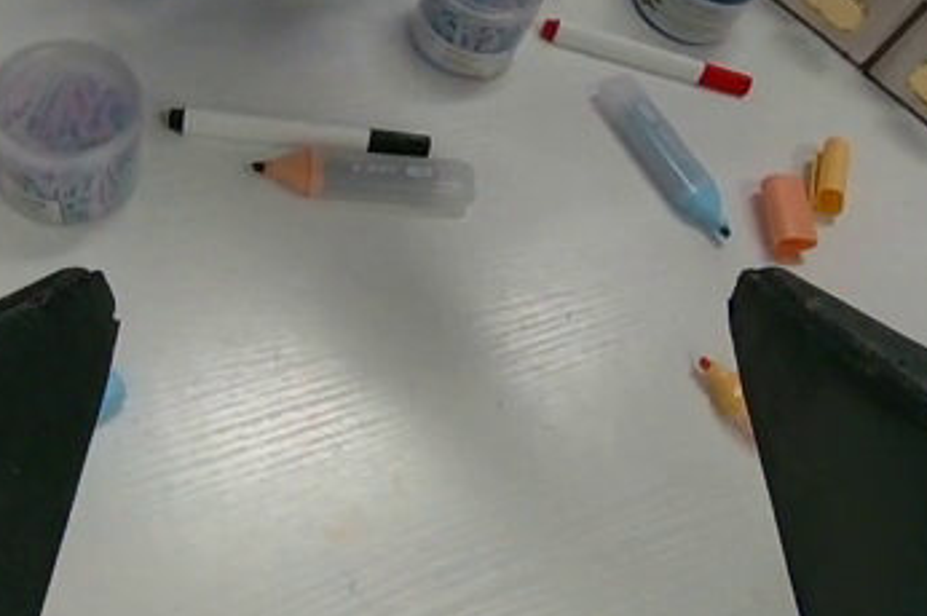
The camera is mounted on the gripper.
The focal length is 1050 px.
The gripper's remaining advance to be level with the red-capped white pen is 33.1 centimetres.
Measured sideways from the fingers, the position of the red-capped white pen is 8.8 centimetres right.
